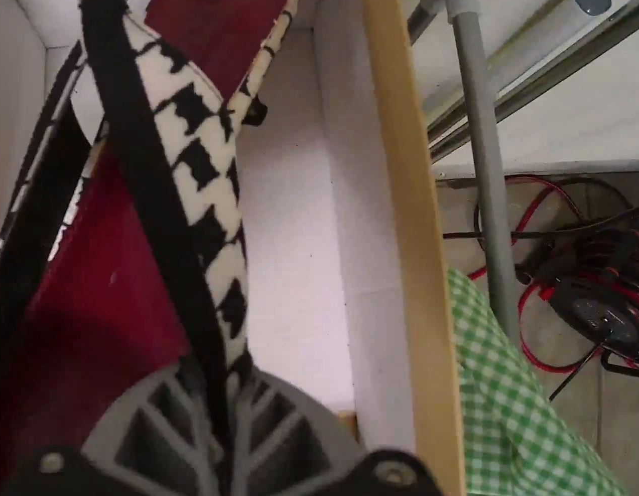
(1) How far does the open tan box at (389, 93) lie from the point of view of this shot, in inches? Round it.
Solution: Approximately 6 inches.
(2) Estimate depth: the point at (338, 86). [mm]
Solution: Approximately 206 millimetres.
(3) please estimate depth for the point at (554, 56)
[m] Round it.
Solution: Approximately 0.40 metres.
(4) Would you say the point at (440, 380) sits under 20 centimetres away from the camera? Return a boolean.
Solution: True
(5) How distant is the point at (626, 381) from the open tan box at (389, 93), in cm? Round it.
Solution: Approximately 144 centimetres.
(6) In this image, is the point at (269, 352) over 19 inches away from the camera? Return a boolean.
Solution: False
